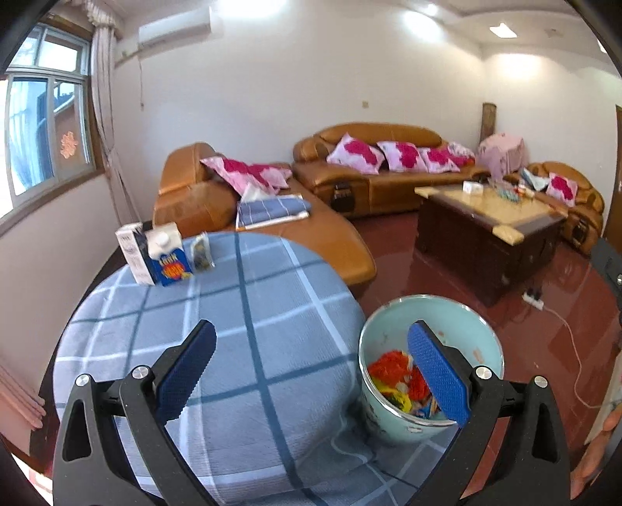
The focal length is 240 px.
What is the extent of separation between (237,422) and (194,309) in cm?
22.2

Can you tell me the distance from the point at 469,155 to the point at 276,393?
10.335 feet

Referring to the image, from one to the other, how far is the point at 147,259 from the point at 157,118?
240.7 cm

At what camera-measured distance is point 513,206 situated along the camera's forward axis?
1.166m

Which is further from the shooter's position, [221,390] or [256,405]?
[221,390]

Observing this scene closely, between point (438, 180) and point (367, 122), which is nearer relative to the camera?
point (438, 180)

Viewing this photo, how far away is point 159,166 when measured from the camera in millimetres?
2078

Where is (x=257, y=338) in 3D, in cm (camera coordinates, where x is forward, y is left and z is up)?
(30.8, 7.4, -11.3)

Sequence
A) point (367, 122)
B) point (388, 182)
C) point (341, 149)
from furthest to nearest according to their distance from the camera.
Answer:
point (367, 122) → point (341, 149) → point (388, 182)

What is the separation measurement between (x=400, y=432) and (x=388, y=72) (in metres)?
3.398

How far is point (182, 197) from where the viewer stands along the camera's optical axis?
1.112 m

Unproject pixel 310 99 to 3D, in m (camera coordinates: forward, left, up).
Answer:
(2.264, 0.007, 1.730)

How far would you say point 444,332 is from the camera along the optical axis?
1.198 ft

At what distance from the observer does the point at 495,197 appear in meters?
1.308

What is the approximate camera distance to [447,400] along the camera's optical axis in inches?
2.55

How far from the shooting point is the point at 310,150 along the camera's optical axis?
87.89 inches

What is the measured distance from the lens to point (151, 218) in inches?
89.83

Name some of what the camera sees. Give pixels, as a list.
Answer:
- small clear packet [202,253]
